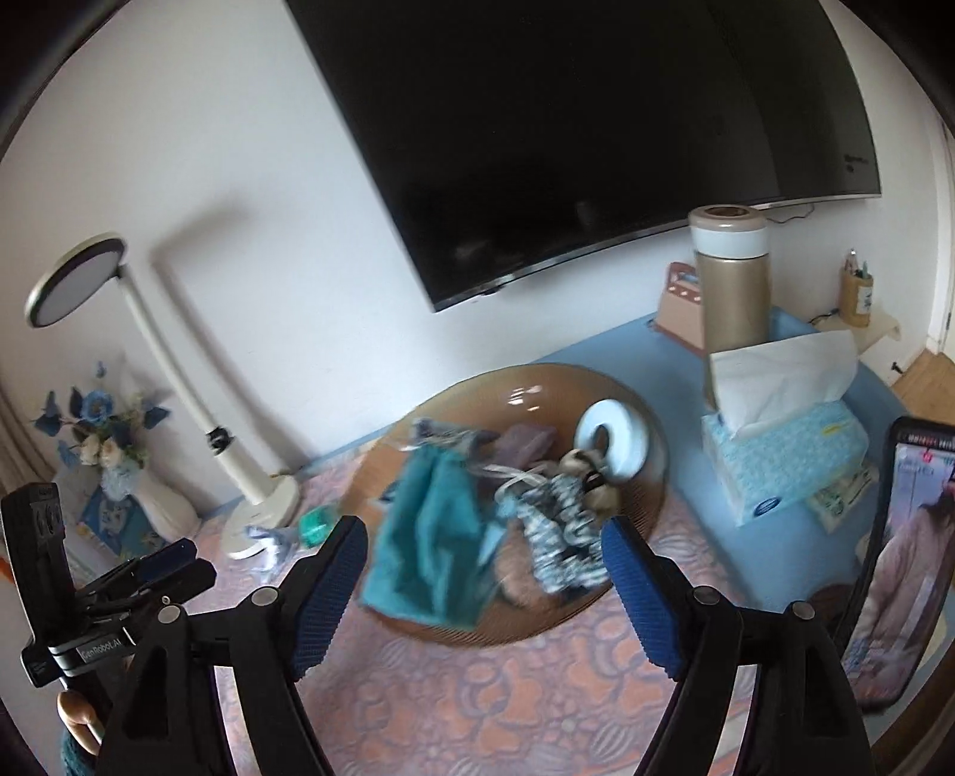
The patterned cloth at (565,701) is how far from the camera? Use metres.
The depth is 0.187 metres.
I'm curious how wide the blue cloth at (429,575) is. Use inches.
Approximately 3.0 inches.
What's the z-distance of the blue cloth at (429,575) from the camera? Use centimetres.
I'd say 21.7 centimetres.
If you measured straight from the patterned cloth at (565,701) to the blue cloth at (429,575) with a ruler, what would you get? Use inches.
I'd say 5.0 inches.
